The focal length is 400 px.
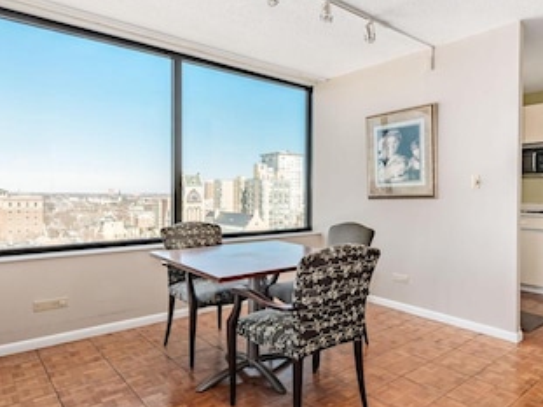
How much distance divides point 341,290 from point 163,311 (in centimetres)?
239

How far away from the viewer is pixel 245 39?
12.3 feet

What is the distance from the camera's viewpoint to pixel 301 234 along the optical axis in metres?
4.85

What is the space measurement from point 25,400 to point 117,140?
2.09 metres

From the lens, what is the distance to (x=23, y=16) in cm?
353

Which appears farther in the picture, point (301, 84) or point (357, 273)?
point (301, 84)

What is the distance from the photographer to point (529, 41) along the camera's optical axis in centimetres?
310

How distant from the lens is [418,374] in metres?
2.50

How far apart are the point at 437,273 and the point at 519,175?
1.19 metres

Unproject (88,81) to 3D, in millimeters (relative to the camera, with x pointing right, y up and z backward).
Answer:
(-1445, 1036, -3815)

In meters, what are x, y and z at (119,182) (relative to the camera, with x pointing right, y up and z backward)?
(-1.24, 0.19, -3.94)

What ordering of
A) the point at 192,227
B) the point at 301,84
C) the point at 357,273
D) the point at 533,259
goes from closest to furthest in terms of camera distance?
the point at 357,273 → the point at 192,227 → the point at 533,259 → the point at 301,84

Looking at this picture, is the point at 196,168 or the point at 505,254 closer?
the point at 505,254

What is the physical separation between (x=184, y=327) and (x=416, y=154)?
2633mm

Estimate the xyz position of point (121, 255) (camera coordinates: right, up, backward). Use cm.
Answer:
(-118, -44, -379)

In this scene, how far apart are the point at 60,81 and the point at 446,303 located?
3774mm

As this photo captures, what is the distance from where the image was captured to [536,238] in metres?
4.09

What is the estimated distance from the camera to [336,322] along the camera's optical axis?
6.75 feet

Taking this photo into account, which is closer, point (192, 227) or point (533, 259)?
point (192, 227)

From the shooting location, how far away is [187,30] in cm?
366

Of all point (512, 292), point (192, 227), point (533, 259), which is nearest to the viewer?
point (512, 292)

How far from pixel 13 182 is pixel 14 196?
105mm

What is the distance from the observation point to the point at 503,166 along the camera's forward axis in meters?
2.90
